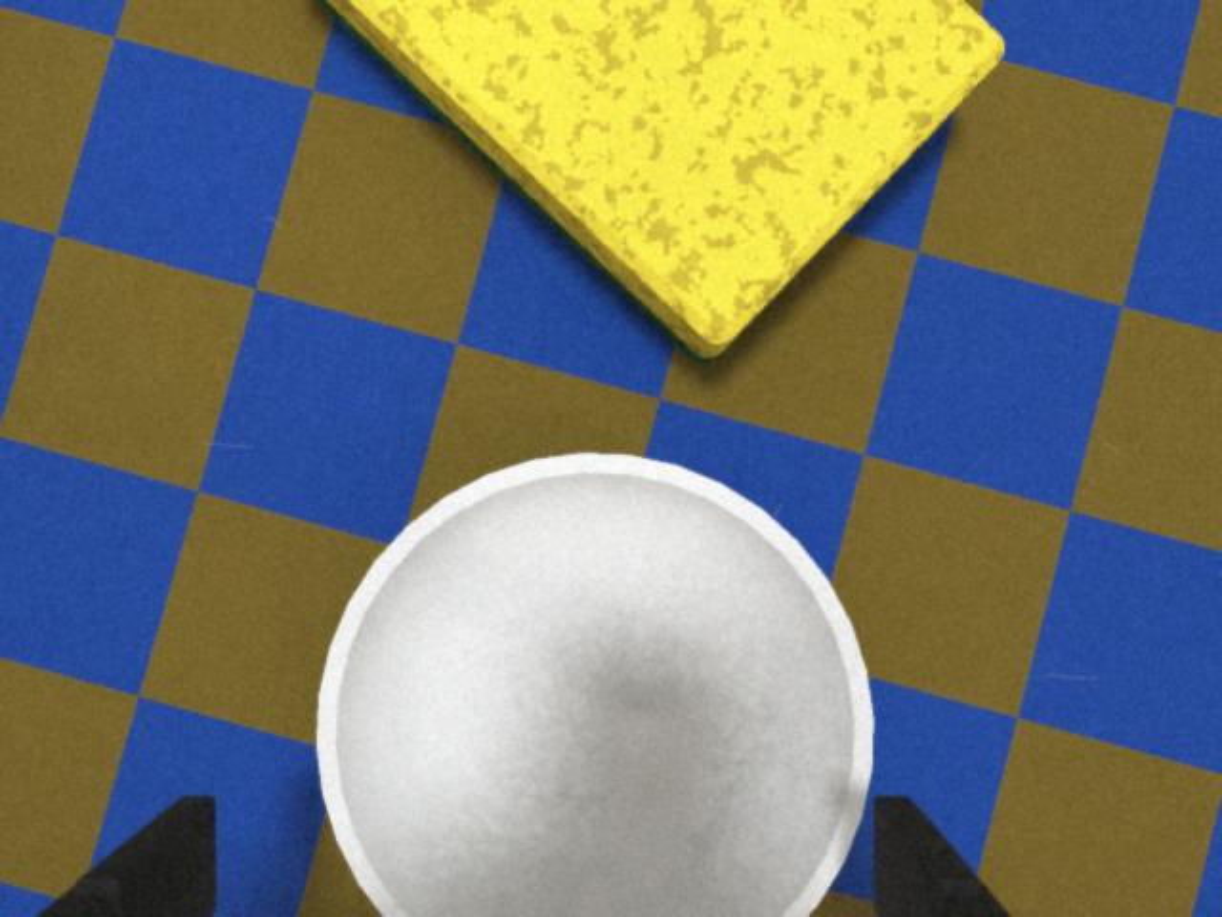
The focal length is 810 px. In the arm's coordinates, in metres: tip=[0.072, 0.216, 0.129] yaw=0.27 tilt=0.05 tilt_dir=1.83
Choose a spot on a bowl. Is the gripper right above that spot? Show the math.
Bowl: at (594, 705)
Going straight down, the gripper lands at: (563, 753)
Offset right in the picture: about 0.006 m
Offset up in the picture: about 0.008 m
Picture right, in the arm's axes = (cos(yaw), sin(yaw)) = (cos(0.27), sin(0.27)) = (0.964, 0.267)
Picture up, in the arm's axes = (-sin(yaw), cos(yaw)) = (-0.267, 0.964)
Move = offset right * picture right + offset up * picture up = 0.006 * (0.964, 0.267) + 0.008 * (-0.267, 0.964) = (0.004, 0.009) m
Target = tip + move = (0.072, 0.216) + (0.004, 0.009) = (0.076, 0.225) m
Distance to move = sqrt(0.004^2 + 0.009^2) = 0.010 m
Lined up (within 0.02 m)? 0.010 < 0.02, so yes
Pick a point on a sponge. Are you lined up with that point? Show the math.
Sponge: at (688, 125)
Going straight down, the gripper lands at: (563, 753)
Offset right in the picture: about 0.021 m
Offset up in the picture: about 0.106 m
Picture right, in the arm's axes = (cos(yaw), sin(yaw)) = (cos(0.27), sin(0.27)) = (0.964, 0.267)
Picture up, in the arm's axes = (-sin(yaw), cos(yaw)) = (-0.267, 0.964)
Move = offset right * picture right + offset up * picture up = 0.021 * (0.964, 0.267) + 0.106 * (-0.267, 0.964) = (-0.008, 0.108) m
Target = tip + move = (0.072, 0.216) + (-0.008, 0.108) = (0.064, 0.324) m
Distance to move = sqrt((-0.008)^2 + 0.108^2) = 0.108 m
Lined up (within 0.02 m)? 0.108 >= 0.02, so no
